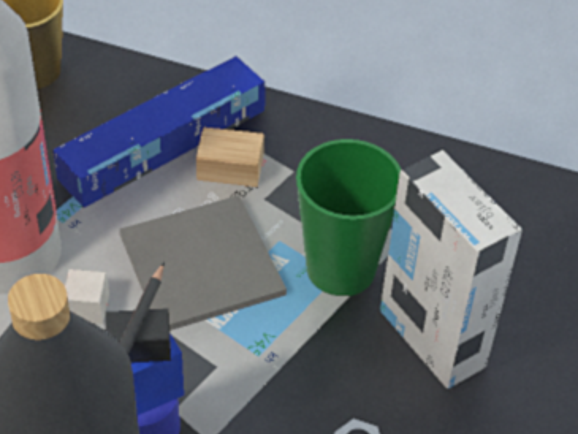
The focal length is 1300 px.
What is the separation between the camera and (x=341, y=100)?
2089 millimetres

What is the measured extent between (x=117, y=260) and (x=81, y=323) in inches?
15.01

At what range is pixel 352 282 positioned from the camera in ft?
3.385

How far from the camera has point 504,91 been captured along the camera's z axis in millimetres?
2115

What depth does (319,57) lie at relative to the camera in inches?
84.76

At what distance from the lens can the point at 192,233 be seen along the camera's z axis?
1.074 metres

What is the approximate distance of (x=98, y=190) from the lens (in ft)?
3.597

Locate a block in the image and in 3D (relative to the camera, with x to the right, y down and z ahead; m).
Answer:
[148,338], at (-0.090, 0.078, 0.827)

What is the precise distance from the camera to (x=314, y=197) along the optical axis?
103.0cm

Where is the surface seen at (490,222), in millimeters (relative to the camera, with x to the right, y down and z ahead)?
(136, 4, 884)

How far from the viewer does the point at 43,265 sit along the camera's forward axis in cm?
103.7

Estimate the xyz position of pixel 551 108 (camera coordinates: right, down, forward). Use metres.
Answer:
(0.421, -0.174, 2.092)

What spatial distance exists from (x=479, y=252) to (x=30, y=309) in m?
0.338
